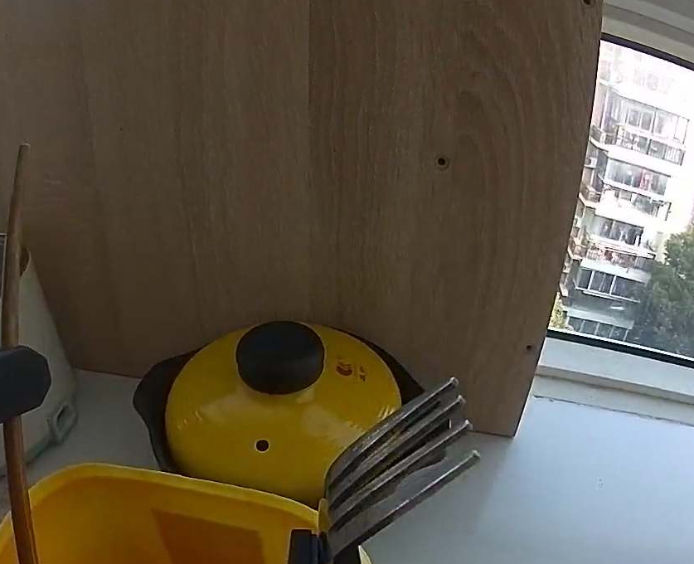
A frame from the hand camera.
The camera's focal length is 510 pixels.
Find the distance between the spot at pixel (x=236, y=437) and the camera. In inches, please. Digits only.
10.2
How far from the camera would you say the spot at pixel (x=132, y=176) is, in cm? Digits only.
35.6
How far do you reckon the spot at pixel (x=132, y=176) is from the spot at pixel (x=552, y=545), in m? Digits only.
0.405
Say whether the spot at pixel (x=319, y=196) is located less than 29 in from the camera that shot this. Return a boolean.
True
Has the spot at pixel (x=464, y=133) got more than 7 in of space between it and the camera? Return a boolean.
True
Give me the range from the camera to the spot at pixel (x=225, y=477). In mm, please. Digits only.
249
